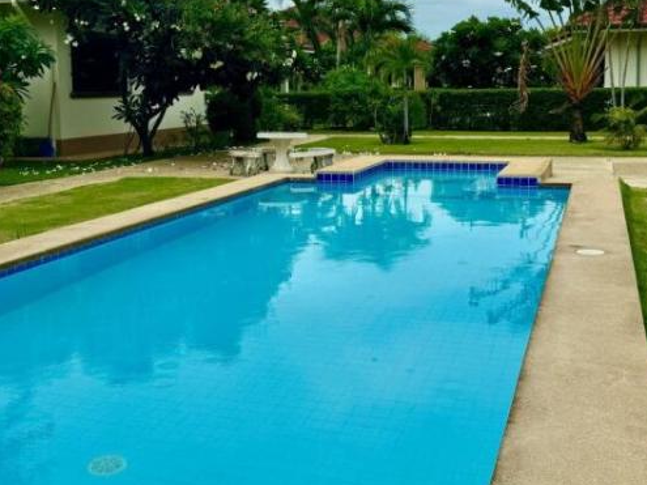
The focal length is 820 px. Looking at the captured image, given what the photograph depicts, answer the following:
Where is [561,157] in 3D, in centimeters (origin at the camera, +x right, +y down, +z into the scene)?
(543, -195, 1839)

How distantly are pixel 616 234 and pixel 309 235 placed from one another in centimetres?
399

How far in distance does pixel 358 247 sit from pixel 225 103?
12495 mm

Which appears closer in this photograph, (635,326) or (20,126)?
(635,326)

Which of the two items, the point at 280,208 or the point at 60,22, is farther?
the point at 60,22

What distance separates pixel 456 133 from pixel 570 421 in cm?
2297

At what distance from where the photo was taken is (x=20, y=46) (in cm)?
1565

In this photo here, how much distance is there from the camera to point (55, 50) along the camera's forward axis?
725 inches

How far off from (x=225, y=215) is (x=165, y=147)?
36.2 ft

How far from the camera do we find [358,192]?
14.5 metres

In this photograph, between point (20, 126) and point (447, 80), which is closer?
point (20, 126)

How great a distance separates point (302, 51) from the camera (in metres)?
21.6

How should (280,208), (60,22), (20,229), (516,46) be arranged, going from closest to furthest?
1. (20,229)
2. (280,208)
3. (60,22)
4. (516,46)

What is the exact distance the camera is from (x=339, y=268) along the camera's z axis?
920 cm

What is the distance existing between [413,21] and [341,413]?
37.4m

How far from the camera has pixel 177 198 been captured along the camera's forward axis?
12.4 m

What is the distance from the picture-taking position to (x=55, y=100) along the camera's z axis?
61.4 ft

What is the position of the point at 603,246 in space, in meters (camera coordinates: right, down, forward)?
(2.83, 0.03, 8.22)

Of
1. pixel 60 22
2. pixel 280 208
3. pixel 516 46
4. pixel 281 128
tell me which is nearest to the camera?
pixel 280 208

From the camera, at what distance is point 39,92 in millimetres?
18817

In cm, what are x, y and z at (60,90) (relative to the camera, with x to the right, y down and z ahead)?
(-600, -349, 1870)

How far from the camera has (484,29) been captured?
3647 centimetres

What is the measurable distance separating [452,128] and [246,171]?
46.0 ft
